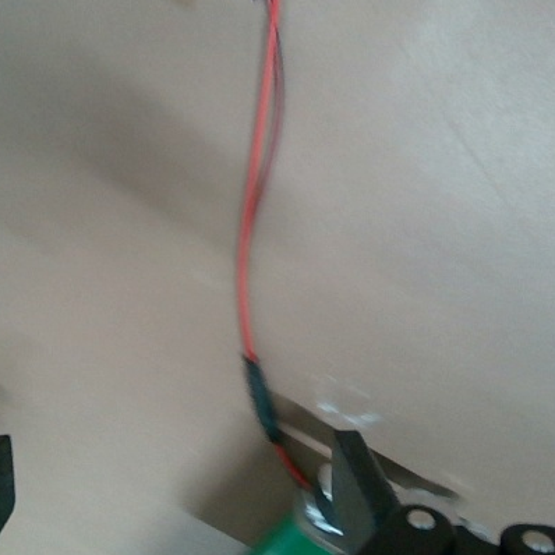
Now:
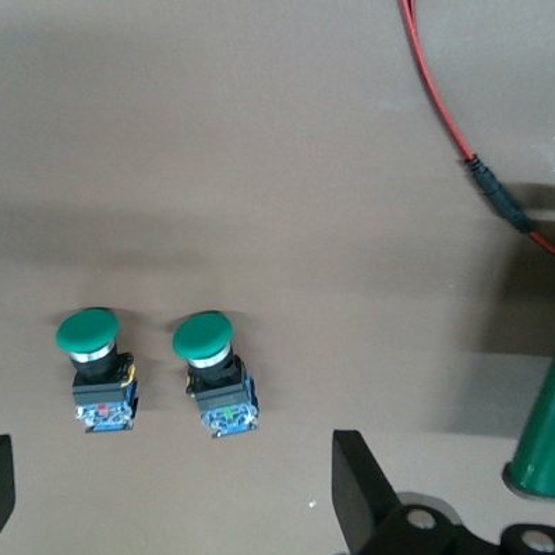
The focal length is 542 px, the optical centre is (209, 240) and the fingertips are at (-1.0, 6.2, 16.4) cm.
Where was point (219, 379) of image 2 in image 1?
out of view
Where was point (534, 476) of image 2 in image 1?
out of view
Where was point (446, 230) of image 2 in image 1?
[208, 403]
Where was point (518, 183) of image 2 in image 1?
[283, 396]
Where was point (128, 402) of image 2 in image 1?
out of view
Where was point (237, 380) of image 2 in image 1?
out of view
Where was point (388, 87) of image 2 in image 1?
[207, 264]
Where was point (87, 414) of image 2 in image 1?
out of view
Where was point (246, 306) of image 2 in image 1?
[1, 376]
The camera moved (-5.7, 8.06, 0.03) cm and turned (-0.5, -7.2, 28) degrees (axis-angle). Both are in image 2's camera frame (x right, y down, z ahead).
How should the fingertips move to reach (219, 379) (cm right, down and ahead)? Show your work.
In image 1: out of view, so can't triangulate
Depth by eye ≈ 34.1 cm
Right of the camera = (x - centre x) × depth / focal length = (219 - 209) × 34.1 / 542 = 0.6 cm
Down from the camera = (y - centre y) × depth / focal length = (379 - 240) × 34.1 / 542 = 8.7 cm
Offset = (right, down, depth) - fingertips = (0.6, 8.7, 34.1) - (-1.0, 6.2, 16.4) = (1.6, 2.5, 17.7) cm
If I closed now, would that point be between the fingertips? no
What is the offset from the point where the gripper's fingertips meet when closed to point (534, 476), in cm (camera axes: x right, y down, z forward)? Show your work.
In image 1: out of view, so can't triangulate
Depth by eye ≈ 30.9 cm
Right of the camera ≈ 18.8 cm
Down from the camera ≈ 13.6 cm
Offset = (right, down, depth) - fingertips = (18.8, 13.6, 30.9) - (-1.0, 6.2, 16.4) = (19.8, 7.4, 14.5) cm
If I closed now, would that point be between the fingertips? no
